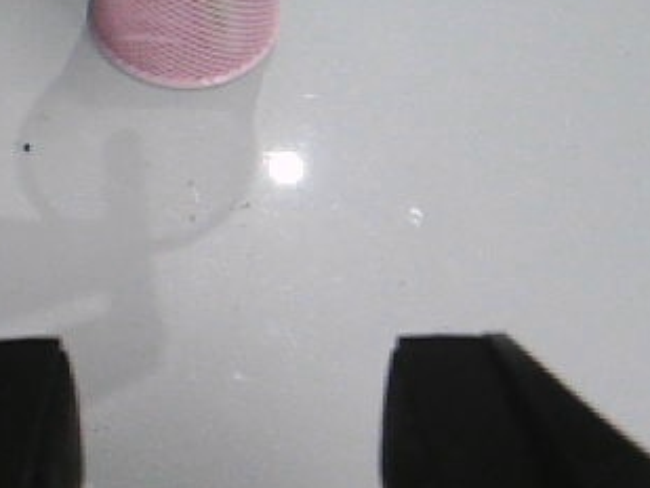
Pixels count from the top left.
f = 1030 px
In the actual world, the point at [569, 59] is how far from the point at [169, 64]?
Roughly 6.7 inches.
For this image, is the point at [569, 59] less than 8 inches away from the camera? Reply YES or NO.
NO.
depth of the point at [602, 274]
Roughly 15.7 inches.
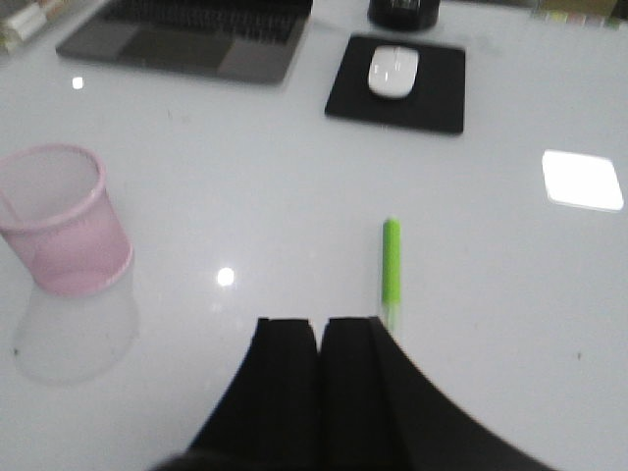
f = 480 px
In the actual world, the point at [77, 253] is how far from the point at [564, 194]?
Roughly 17.6 inches.
For this image, is the point at [582, 183] less than 30 inches away from the camera? Reply YES or NO.
YES.
depth of the point at [436, 153]
Roughly 20.5 inches.
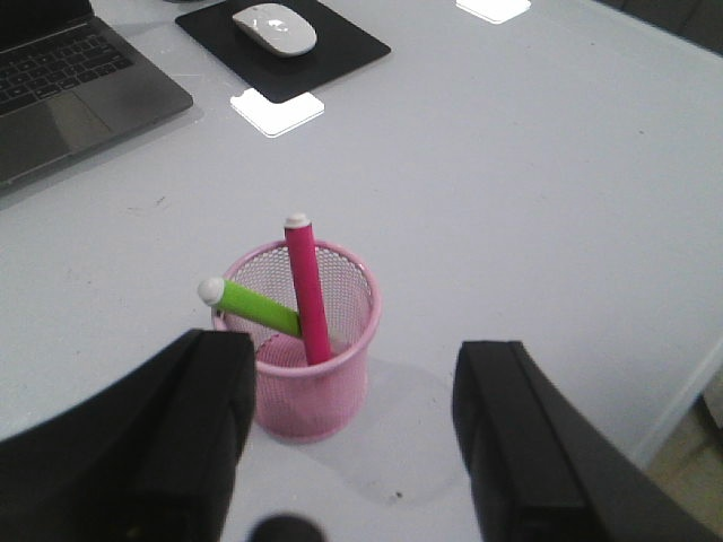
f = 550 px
In the actual world, the point at [113, 303] is how far from the point at [67, 129]?
Roughly 7.7 inches.
For this image, is the point at [67, 129] less than 10 inches away from the camera? Reply YES or NO.
NO.
depth of the point at [384, 236]
Roughly 17.8 inches.
